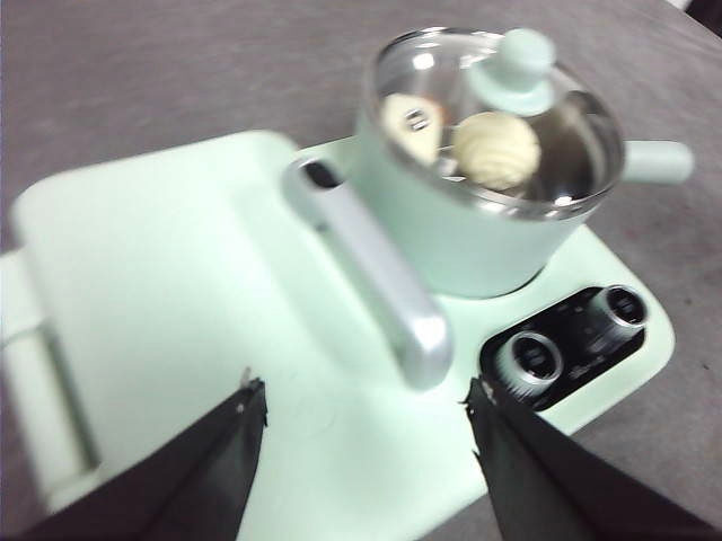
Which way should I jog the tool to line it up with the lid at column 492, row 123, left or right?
right
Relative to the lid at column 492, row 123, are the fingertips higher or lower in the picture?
lower
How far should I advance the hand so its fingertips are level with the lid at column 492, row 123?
244 mm
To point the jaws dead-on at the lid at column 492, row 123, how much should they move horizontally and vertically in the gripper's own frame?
79 mm to the right / 44 mm up
